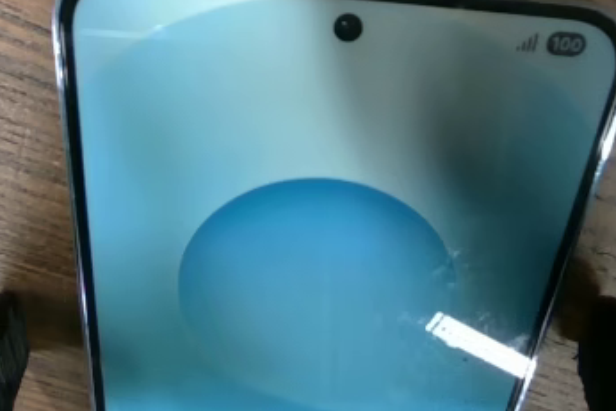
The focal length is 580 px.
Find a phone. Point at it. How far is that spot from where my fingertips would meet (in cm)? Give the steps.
Where the fingertips would meet: at (306, 325), depth ≈ 9.5 cm
Phone: at (340, 134), depth ≈ 8.0 cm
Forward = object depth − fingertip depth = 8.0 − 9.5 = -1.5 cm
Right of the fingertips ≈ 0.5 cm
Down from the fingertips ≈ -3.2 cm
Distance = √(forward² + right² + down²) = √((-1.5)² + 0.5² + (-3.2)²) = 3.6 cm
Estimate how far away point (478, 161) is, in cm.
8.2
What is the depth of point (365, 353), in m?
0.096
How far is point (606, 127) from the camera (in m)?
0.081
